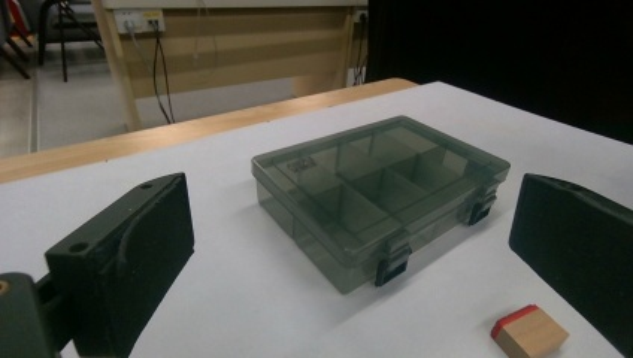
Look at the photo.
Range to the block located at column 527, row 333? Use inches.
7.5 inches
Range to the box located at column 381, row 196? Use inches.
9.9 inches
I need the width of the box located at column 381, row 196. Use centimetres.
21.0 centimetres
